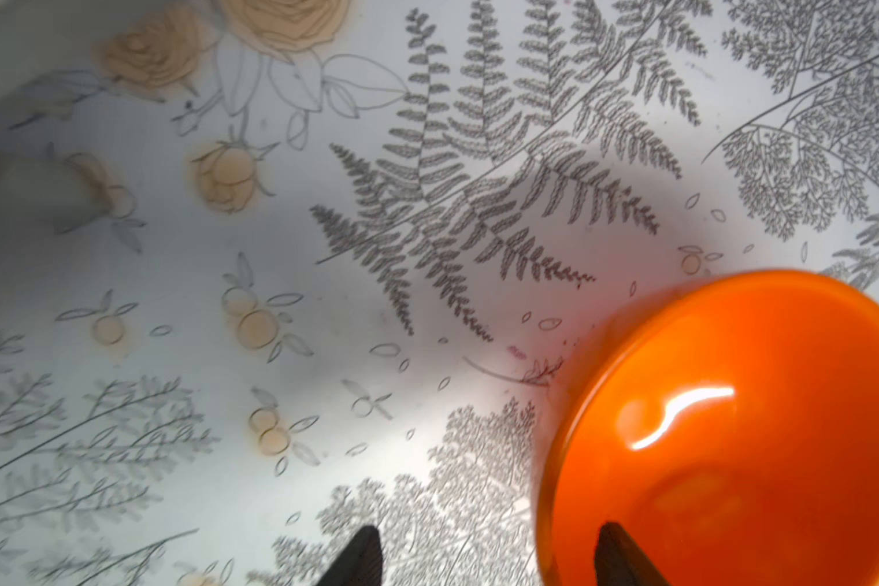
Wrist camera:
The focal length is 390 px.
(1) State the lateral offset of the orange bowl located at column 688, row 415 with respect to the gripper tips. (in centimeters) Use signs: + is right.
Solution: 8.1
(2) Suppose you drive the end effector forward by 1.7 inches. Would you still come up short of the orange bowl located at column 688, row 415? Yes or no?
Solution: yes
